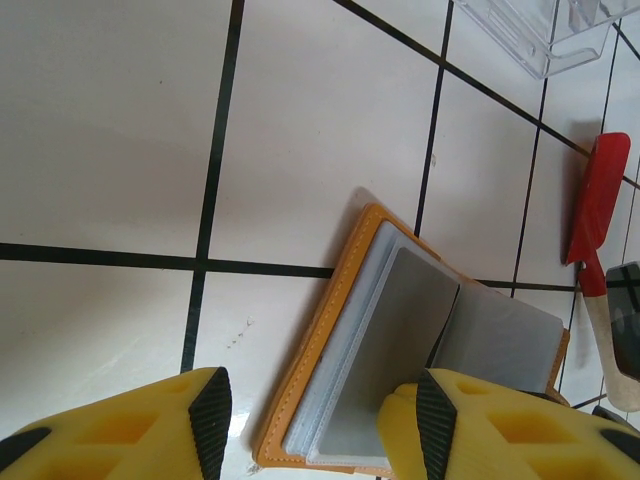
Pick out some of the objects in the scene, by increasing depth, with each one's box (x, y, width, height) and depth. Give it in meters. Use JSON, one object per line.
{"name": "clear plastic container", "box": [454, 0, 186, 79], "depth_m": 0.233}
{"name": "red spatula", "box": [565, 133, 75, 279], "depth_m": 0.274}

